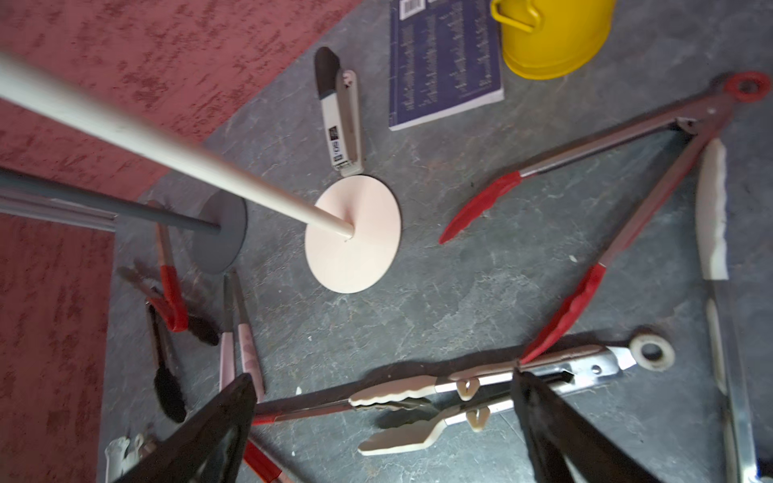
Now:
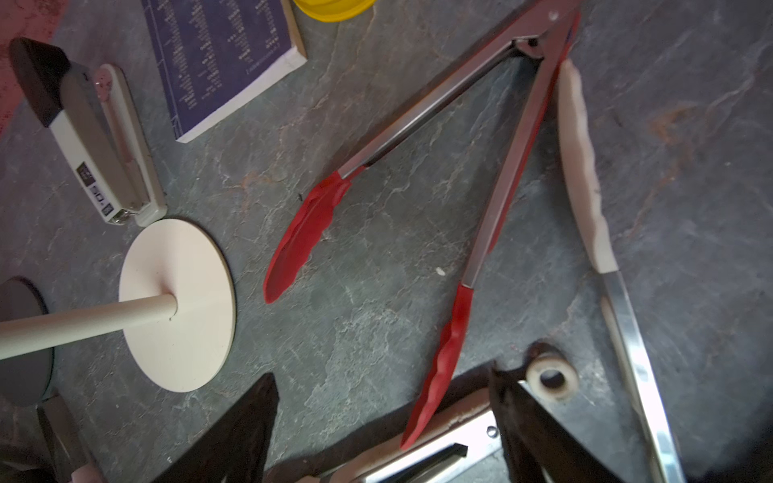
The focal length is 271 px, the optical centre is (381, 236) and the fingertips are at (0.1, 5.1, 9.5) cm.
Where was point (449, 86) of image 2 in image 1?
[617, 137]
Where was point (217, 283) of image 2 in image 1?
[390, 225]
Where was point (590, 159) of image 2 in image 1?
[722, 201]
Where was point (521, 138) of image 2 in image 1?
[668, 181]
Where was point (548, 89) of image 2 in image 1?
[697, 154]
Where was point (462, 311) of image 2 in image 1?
[596, 278]
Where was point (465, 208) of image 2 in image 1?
[605, 220]
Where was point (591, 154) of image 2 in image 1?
[724, 198]
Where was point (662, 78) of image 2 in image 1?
out of view
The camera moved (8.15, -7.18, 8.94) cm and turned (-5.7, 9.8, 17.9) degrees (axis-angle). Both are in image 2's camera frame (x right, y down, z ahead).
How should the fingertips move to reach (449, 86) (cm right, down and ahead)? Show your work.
Same point in image 1: (617, 137)
Lens distortion: small
Without the rotation = (617, 137) rotated by (5.7, -9.8, -17.9) degrees = (514, 61)
Shift in x = 514 - 449 = 65 px
Pixels from centre = 514 - 381 = 133 px
Depth = (focal length × move right - pixels from centre × move ahead) / shift = (271 × 8.15 - 133 × 8.94) / 65 = (2208.65 - 1189.02) / 65 = 1019.63 / 65 = 15.7 cm
Right of the camera ≈ 4.0 cm
Down from the camera ≈ -8.1 cm
From the fingertips = (right, down, depth) - fingertips = (4.0, -8.1, 15.7) - (0.1, 5.1, 9.5) = (3.9, -13.2, 6.2) cm
If I closed now, would that point be between the fingertips? no
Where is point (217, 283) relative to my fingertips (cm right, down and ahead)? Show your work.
Same point in image 1: (390, 225)
Lens distortion: small
Without the rotation = (390, 225) rotated by (5.7, -9.8, -17.9) degrees = (336, 203)
Shift in x = 336 - 217 = 119 px
Pixels from centre = 336 - 381 = -45 px
Depth = (focal length × move right - pixels from centre × move ahead) / shift = (271 × 8.15 - (-45) × 8.94) / 119 = (2208.65 - (-402.3)) / 119 = 2610.95 / 119 = 21.9 cm
Right of the camera ≈ -13.3 cm
Down from the camera ≈ 3.6 cm
From the fingertips = (right, down, depth) - fingertips = (-13.3, 3.6, 21.9) - (0.1, 5.1, 9.5) = (-13.4, -1.5, 12.4) cm
If I closed now, would that point be between the fingertips? no
